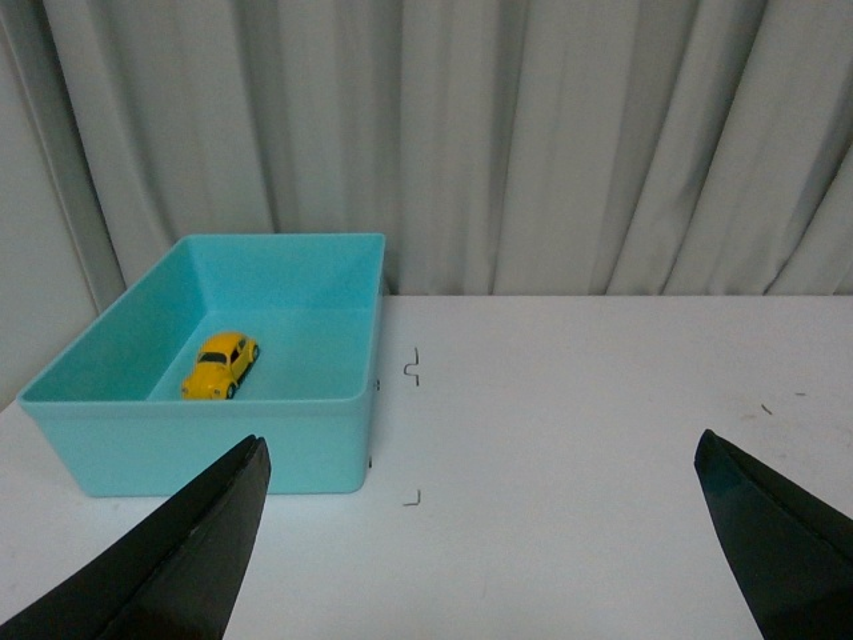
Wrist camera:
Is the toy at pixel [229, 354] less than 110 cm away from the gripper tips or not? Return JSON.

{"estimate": true}

